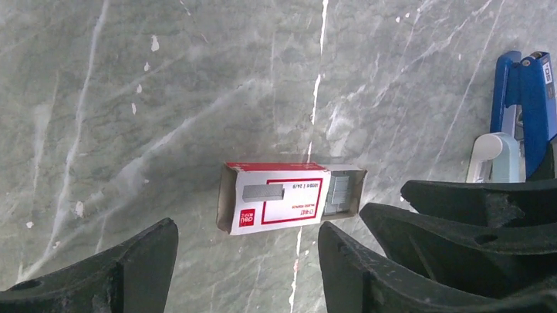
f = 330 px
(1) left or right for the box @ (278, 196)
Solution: Right
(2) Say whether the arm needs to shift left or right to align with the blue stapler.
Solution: Right
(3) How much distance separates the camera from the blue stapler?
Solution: Approximately 31.9 cm
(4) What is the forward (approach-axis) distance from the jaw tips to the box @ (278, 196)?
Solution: Approximately 3.8 cm
